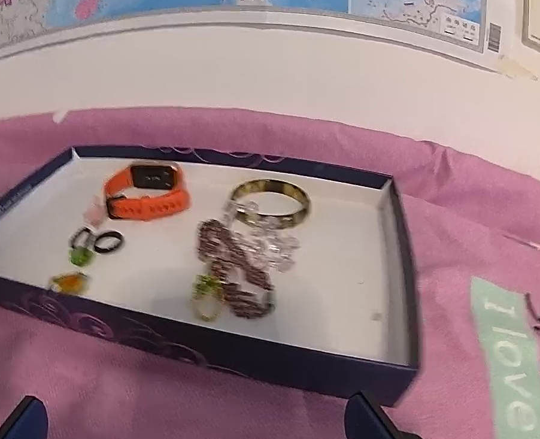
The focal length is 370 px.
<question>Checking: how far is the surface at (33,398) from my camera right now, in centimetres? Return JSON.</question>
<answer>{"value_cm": 8.1}</answer>
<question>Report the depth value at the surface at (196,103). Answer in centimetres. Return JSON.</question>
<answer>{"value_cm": 38.4}</answer>
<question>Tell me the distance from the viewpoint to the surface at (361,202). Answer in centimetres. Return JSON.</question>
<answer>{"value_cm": 29.8}</answer>
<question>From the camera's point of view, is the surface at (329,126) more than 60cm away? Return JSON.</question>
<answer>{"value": false}</answer>
